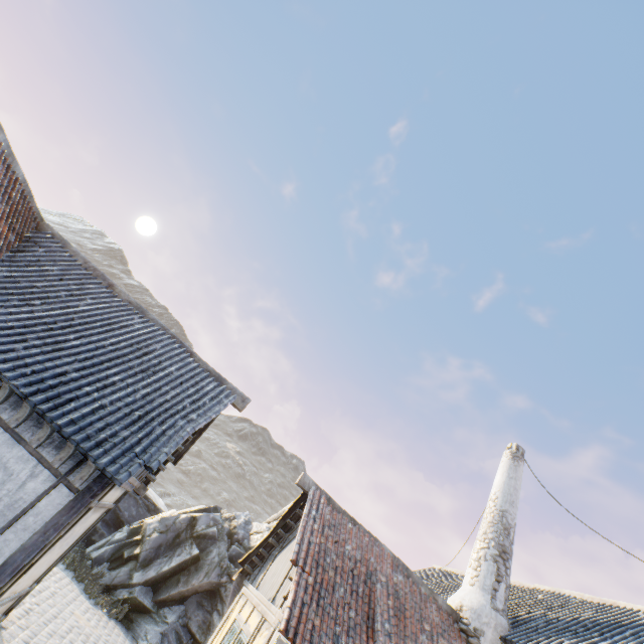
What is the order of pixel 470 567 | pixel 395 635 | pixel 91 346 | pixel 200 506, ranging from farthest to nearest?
pixel 200 506, pixel 470 567, pixel 395 635, pixel 91 346

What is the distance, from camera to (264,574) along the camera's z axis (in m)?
8.59

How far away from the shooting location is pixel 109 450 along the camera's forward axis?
536cm

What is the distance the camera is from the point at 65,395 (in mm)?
5629

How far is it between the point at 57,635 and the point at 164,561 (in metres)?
5.56

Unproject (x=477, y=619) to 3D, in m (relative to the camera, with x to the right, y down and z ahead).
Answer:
(4.26, 8.15, 8.83)

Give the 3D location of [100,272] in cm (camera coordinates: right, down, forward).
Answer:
(-622, -140, 902)

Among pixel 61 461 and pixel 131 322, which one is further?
pixel 131 322

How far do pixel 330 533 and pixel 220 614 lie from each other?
7.48 meters

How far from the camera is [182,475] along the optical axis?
57969 millimetres

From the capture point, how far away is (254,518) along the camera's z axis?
68000 mm

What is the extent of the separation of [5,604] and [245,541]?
10.5m

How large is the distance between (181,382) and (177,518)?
32.8 feet

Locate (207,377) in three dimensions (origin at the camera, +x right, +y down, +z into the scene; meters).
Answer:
(-3.08, 1.51, 8.70)

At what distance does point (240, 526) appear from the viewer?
15219 mm

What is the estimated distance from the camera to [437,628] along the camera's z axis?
8305 mm

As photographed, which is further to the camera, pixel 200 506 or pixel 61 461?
pixel 200 506

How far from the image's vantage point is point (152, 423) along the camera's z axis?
21.0ft

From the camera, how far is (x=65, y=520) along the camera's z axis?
5.32 m

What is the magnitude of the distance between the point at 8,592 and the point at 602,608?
49.3 ft

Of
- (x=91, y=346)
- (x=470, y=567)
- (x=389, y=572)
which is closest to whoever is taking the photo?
(x=91, y=346)

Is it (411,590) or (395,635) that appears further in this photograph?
(411,590)

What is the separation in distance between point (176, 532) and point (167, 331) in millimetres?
10074
